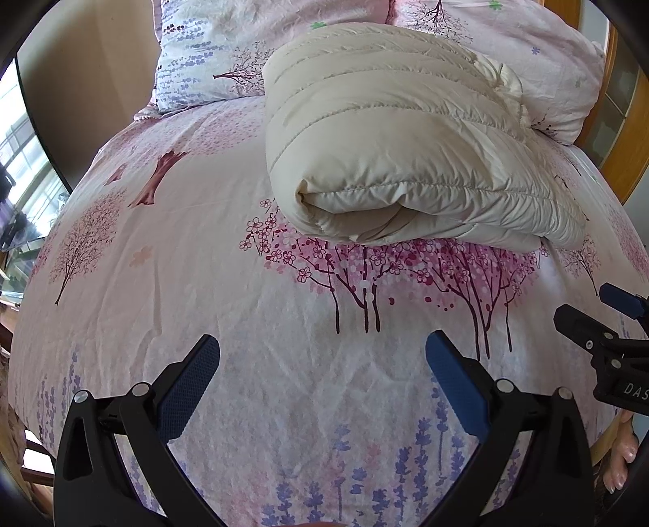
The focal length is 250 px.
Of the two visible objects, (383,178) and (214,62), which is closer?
(383,178)

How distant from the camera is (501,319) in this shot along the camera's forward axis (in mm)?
136

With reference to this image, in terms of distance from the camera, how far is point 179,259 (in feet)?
0.537

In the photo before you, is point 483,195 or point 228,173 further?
point 228,173

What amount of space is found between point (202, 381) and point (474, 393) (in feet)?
0.343

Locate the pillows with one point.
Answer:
(211, 53)

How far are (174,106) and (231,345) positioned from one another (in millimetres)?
432

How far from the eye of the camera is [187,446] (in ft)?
0.316

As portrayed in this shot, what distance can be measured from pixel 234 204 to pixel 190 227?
0.135ft

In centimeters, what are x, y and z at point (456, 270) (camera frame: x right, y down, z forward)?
(9.4, 0.4, 15.8)

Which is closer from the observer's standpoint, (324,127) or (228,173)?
(324,127)

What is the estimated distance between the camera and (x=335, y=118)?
10.2cm

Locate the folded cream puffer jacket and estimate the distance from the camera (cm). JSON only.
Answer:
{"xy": [397, 134], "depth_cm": 9.6}

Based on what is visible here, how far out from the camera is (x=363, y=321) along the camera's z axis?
14.0cm

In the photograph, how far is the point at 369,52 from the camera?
12.5 cm

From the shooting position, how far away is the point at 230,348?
131mm

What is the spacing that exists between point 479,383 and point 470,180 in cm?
8.8

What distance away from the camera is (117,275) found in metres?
0.155

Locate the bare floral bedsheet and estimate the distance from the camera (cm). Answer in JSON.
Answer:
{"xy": [203, 264], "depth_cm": 16.1}

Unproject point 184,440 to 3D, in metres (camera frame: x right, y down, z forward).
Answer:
(-0.078, 0.100, 0.098)
